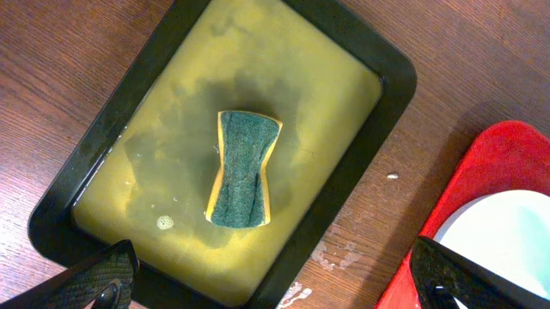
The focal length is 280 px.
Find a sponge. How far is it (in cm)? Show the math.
Location: (237, 210)
Edges: (236, 227), (251, 112)
Size in pixels = sqrt((251 - 236)**2 + (227 - 112)**2) = 116 px
Real size ~ 9.0 cm
Depth = focal length * real size / size in pixels = 280 * 9.0 / 116 = 21.7 cm
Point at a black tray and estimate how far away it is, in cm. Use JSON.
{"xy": [62, 243], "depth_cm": 20.5}
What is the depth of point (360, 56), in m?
0.251
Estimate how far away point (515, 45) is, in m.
0.285
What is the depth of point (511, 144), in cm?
29.0
